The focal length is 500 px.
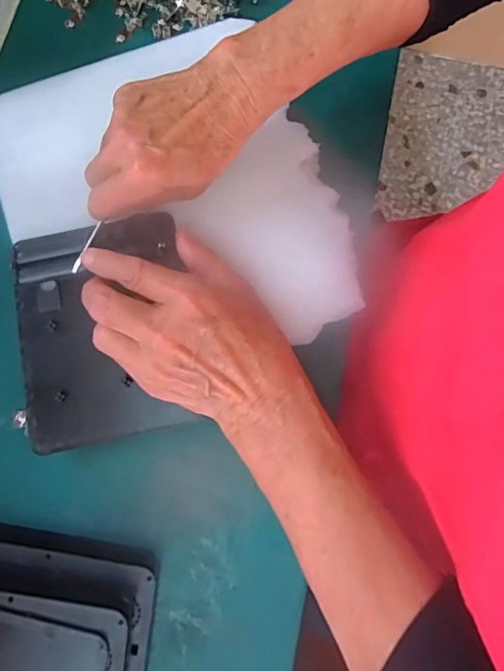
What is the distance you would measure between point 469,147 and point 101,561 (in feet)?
3.68

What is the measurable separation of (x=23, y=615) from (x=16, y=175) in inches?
9.89

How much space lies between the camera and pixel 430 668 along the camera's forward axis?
280 mm

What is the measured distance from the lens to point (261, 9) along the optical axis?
0.34 m

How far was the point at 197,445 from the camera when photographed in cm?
33.2

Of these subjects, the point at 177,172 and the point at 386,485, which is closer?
the point at 177,172

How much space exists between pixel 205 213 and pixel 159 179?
5.9cm

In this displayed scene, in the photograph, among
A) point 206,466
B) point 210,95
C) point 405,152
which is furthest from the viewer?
point 405,152

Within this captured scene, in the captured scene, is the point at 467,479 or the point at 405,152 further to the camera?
the point at 405,152

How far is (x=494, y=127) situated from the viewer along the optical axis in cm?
111.6

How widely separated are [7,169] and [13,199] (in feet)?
0.08

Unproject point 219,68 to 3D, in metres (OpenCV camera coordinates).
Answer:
(-0.019, -0.160, 0.270)

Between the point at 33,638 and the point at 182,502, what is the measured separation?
0.321ft

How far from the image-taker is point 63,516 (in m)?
0.34

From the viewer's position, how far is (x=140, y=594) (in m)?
0.32

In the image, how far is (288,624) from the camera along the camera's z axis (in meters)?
0.35

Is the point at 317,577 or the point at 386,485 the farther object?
the point at 386,485

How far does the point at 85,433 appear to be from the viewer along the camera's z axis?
12.63 inches

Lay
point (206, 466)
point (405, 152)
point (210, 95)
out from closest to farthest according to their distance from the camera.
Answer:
point (210, 95) < point (206, 466) < point (405, 152)

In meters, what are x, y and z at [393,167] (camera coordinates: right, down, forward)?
(0.311, -0.383, 1.094)

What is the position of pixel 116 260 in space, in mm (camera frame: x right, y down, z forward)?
(-82, -48, 294)

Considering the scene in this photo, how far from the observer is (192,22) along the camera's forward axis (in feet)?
1.12

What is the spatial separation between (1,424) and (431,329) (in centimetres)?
26.7
